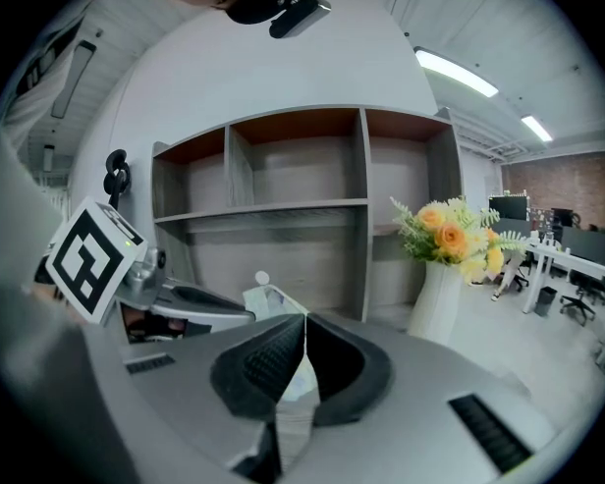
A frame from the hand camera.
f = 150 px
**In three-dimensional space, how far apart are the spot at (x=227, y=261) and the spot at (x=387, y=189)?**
56 cm

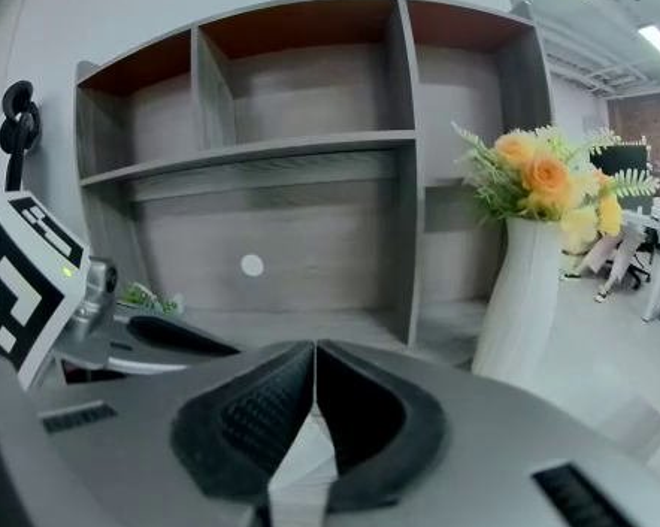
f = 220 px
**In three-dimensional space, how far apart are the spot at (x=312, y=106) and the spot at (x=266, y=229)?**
26 cm

